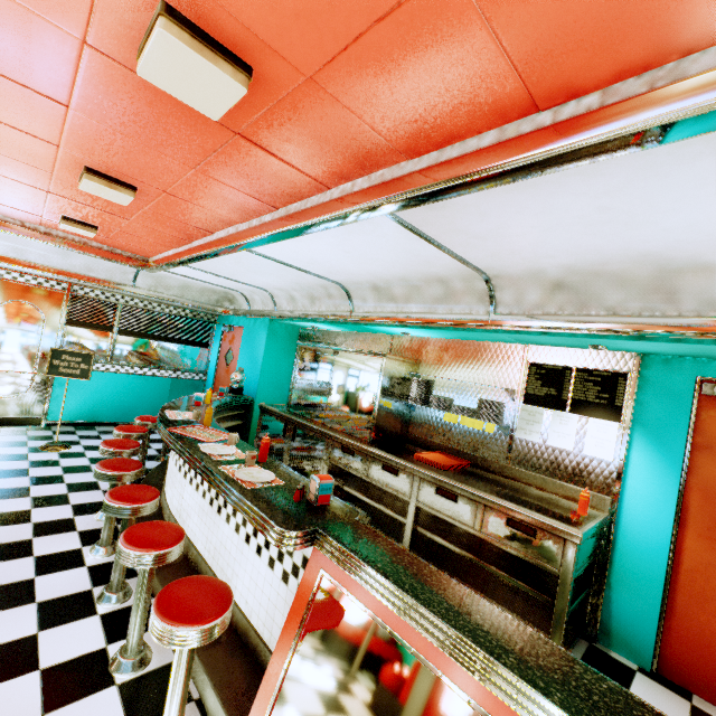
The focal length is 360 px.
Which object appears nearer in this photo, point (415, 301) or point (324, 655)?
point (324, 655)

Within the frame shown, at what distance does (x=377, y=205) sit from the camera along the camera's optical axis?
2031mm

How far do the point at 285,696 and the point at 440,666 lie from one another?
0.91m

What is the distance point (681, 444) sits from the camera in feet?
9.91

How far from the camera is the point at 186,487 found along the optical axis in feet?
11.3

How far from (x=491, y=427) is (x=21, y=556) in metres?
4.51

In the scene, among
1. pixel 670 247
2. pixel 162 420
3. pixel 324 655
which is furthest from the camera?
pixel 162 420

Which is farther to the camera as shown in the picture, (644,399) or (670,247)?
(644,399)

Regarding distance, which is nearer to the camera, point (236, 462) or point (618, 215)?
point (618, 215)

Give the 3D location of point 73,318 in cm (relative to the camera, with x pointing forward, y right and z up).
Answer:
(671, -533, 74)

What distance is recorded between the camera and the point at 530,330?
3238 millimetres

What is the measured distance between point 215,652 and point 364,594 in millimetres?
1312

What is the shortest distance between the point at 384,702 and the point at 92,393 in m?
7.75

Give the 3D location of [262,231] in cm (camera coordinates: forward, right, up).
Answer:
(297, -79, 105)

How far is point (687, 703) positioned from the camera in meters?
2.72

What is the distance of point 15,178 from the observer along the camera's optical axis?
3205 mm

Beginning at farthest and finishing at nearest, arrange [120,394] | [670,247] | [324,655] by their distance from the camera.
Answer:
[120,394] > [670,247] > [324,655]

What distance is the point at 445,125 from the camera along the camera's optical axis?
5.24ft

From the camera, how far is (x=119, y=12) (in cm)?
131

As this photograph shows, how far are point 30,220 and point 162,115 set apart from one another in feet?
14.1

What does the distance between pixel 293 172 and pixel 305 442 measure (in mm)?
3839

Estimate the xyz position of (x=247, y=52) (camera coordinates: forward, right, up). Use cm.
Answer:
(138, -42, 118)

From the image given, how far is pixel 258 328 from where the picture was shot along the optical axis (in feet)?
23.0
